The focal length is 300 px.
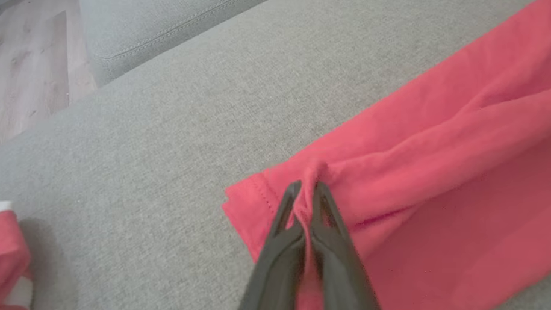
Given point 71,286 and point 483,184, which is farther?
point 71,286

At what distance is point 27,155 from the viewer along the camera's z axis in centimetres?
28.9

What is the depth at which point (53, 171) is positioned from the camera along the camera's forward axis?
252 millimetres

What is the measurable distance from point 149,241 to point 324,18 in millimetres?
228

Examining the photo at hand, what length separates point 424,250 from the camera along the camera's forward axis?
127mm

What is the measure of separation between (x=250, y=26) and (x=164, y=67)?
0.097 metres

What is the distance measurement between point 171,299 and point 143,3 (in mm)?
501

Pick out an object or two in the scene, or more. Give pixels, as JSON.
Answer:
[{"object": "red hem", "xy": [259, 201]}]

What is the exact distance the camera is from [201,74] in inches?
10.75

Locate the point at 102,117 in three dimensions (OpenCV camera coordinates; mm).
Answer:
(-157, -34, 283)

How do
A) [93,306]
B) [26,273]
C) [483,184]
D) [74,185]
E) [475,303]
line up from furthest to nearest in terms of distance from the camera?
[74,185], [26,273], [93,306], [483,184], [475,303]

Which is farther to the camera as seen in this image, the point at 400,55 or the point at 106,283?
the point at 400,55

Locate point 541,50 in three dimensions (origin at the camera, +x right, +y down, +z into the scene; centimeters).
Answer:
(15.6, -6.3, 15.6)

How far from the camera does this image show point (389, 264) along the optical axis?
0.128 meters

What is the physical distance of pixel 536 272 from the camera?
0.110 meters

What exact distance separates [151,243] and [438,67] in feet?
0.656

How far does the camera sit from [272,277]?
0.068 metres

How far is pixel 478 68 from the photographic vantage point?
0.164 m
